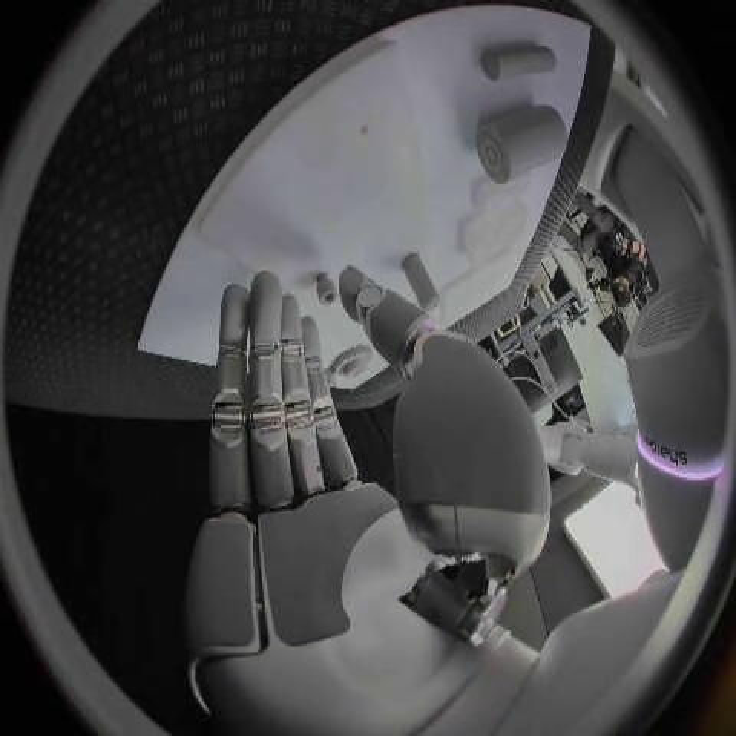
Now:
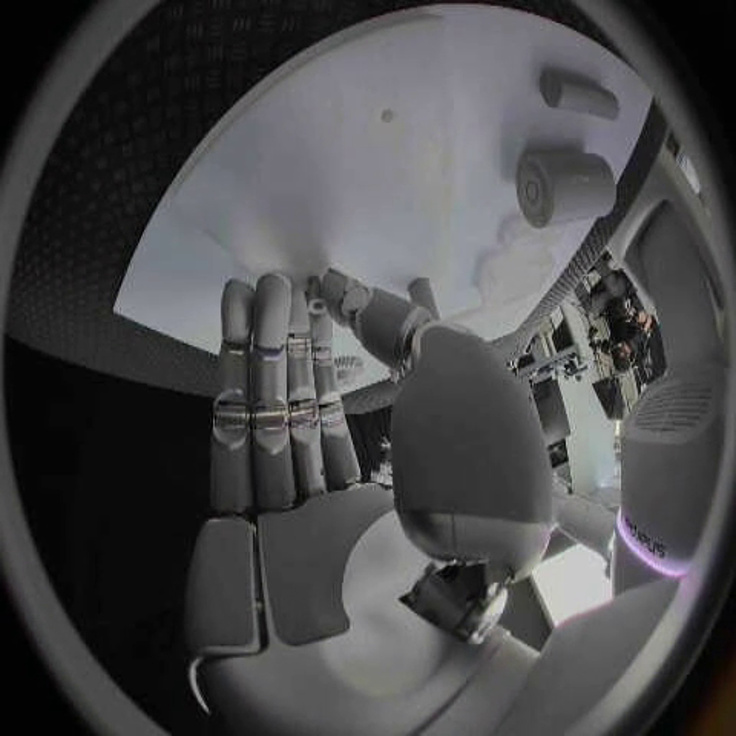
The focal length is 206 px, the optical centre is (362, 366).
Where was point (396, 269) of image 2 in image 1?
[388, 250]
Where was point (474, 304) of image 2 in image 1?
[464, 268]
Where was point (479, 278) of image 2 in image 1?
[463, 242]
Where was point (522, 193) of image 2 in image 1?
[484, 158]
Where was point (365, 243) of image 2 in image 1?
[359, 234]
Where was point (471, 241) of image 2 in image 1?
[449, 211]
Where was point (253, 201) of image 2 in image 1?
[265, 219]
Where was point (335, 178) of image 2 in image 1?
[328, 187]
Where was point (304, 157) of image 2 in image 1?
[302, 175]
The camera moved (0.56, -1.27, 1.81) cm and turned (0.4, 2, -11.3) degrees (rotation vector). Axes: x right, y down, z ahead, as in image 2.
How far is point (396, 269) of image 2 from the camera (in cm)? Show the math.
In image 1: (388, 250)
Lens distortion: too large to triangulate
Estimated depth ~ 12.7 cm
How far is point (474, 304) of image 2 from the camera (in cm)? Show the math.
In image 1: (464, 268)
Lens distortion: too large to triangulate
Estimated depth ~ 21.1 cm
